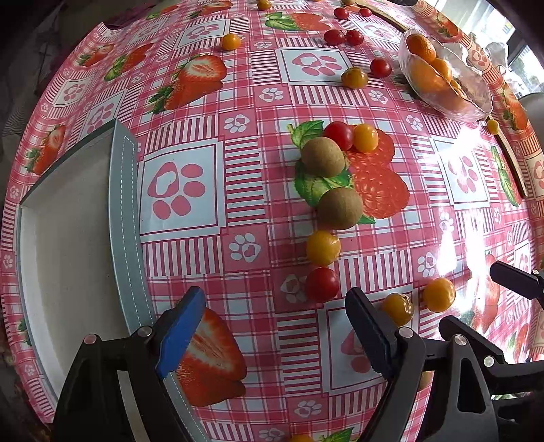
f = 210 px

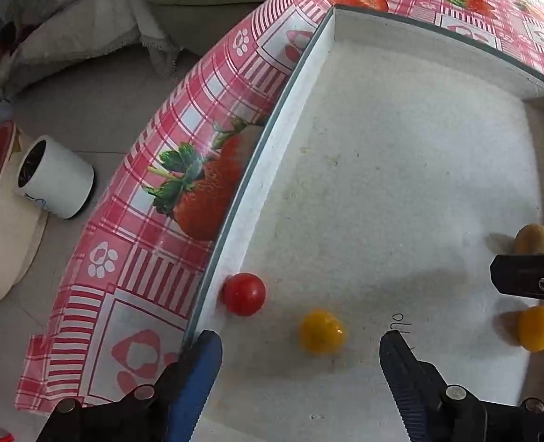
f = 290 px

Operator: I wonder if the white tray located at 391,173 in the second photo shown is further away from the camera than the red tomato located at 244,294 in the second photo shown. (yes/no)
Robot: yes
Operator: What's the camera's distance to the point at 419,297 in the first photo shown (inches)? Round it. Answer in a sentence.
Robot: The estimated depth of the point at 419,297 in the first photo shown from the camera is 5 inches.
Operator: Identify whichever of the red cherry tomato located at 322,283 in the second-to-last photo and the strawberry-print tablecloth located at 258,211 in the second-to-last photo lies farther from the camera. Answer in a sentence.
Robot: Looking at the red cherry tomato located at 322,283 in the second-to-last photo and the strawberry-print tablecloth located at 258,211 in the second-to-last photo, the one further back is the strawberry-print tablecloth.
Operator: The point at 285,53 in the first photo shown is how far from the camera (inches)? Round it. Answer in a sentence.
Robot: The range from the camera to the point at 285,53 in the first photo shown is 6 inches.
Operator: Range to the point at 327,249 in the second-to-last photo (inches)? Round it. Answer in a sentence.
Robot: The range from the camera to the point at 327,249 in the second-to-last photo is 4 inches.
